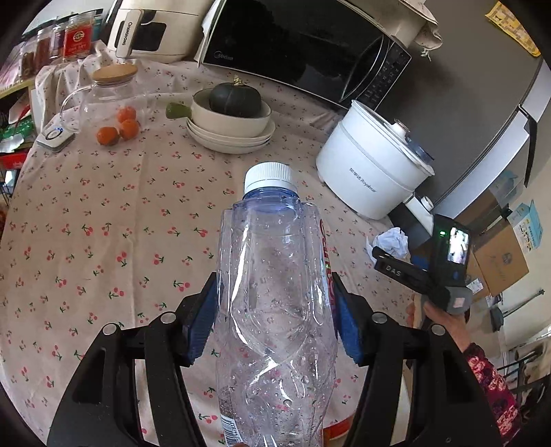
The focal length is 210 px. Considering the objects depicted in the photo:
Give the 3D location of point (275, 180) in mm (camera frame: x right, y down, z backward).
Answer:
(0, -26, -120)

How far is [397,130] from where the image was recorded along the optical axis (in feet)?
1.17

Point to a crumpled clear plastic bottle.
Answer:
(276, 303)

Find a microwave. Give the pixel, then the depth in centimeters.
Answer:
(303,48), 33.0 centimeters

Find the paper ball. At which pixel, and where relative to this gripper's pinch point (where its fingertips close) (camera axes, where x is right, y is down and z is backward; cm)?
[391,241], offset (18.4, -0.9, -17.0)

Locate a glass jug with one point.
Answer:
[110, 93]

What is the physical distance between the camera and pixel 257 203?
115mm

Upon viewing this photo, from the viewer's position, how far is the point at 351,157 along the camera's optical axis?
0.36 m

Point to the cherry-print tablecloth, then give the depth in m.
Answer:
(103,224), 0.200 m

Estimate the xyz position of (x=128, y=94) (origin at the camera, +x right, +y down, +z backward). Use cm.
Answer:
(-31.0, -27.6, -30.4)

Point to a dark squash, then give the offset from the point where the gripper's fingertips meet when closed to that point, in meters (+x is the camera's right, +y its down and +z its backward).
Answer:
(235, 100), offset (-0.069, -0.252, -0.191)

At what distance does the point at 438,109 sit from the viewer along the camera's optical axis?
16.72 inches

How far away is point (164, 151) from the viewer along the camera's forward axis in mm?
308

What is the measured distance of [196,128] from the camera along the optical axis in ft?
1.05

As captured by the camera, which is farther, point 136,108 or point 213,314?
point 136,108

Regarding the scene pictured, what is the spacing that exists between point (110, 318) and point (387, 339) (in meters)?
0.23

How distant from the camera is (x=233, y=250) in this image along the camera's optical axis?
109 mm

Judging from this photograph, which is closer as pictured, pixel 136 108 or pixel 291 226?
pixel 291 226

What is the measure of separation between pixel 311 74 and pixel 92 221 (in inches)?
19.71

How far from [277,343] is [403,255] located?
1.030 ft

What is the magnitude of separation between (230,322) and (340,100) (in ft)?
1.78

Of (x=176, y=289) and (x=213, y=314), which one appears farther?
(x=176, y=289)

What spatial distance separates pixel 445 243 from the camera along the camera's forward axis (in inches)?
7.58
